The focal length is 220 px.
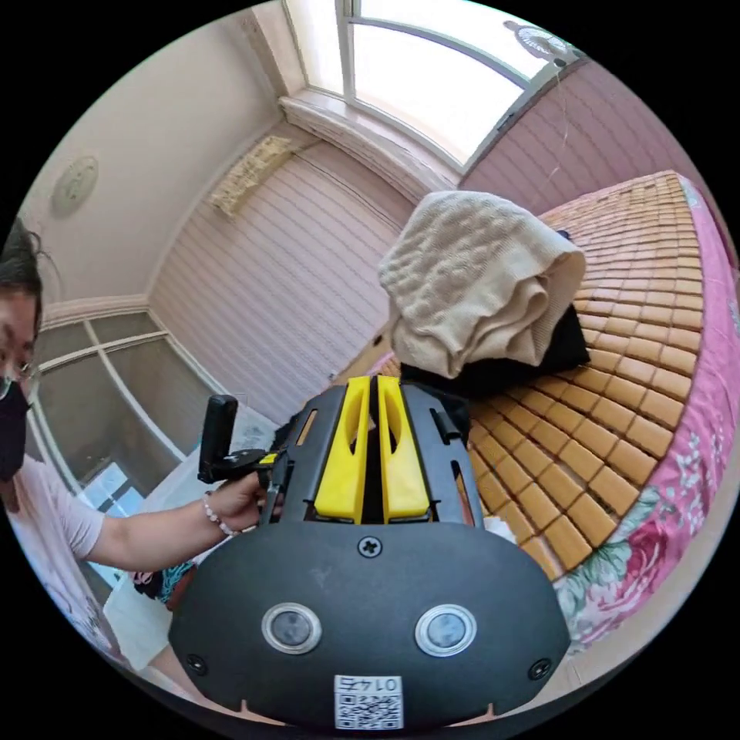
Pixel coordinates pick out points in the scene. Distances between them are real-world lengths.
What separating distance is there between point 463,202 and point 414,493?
13.20 inches

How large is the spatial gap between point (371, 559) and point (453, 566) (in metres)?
0.020

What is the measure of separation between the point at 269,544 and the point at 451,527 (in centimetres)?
4.8

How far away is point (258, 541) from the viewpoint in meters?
0.043

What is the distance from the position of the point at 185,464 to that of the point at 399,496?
1.923 m

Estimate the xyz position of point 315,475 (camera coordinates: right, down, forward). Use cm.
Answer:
(-1.9, 3.3, 6.7)

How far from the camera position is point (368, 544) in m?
0.046

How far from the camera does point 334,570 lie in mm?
39

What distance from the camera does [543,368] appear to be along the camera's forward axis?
22.8 centimetres

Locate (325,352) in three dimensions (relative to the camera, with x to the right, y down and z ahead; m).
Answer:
(-0.411, -0.224, 1.898)

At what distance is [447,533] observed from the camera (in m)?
0.046

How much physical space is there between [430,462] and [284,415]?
2240 mm

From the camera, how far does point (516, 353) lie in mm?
208

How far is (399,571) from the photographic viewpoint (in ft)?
0.127

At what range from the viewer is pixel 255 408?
2043mm

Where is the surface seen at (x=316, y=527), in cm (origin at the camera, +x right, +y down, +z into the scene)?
(-1.5, 4.0, 4.8)

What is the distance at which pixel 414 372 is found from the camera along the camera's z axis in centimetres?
37.8
